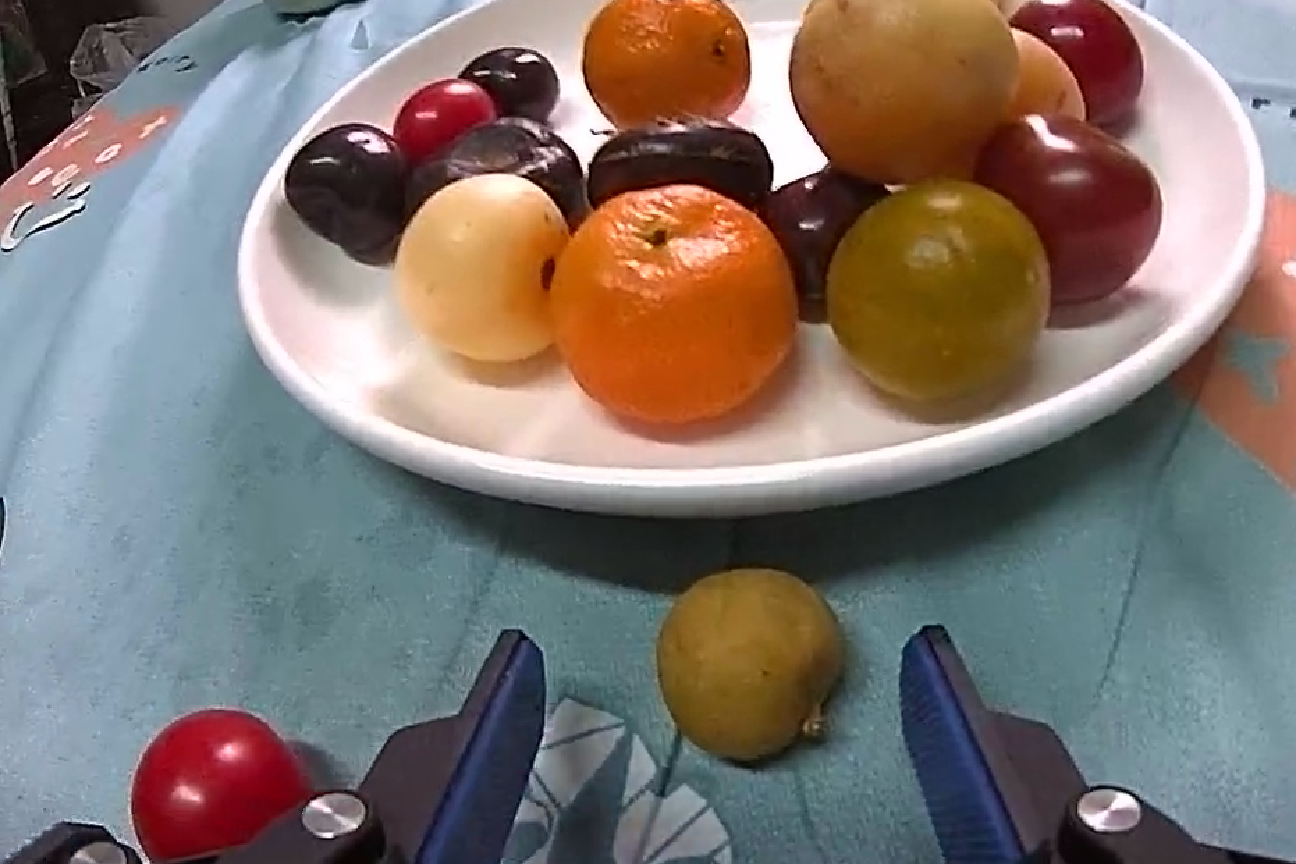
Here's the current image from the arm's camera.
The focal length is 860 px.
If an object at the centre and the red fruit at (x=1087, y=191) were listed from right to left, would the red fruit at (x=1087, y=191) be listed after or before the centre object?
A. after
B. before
B
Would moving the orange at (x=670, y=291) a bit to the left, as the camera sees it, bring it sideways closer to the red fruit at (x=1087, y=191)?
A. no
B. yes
A
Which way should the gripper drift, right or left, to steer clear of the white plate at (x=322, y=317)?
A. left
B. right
B
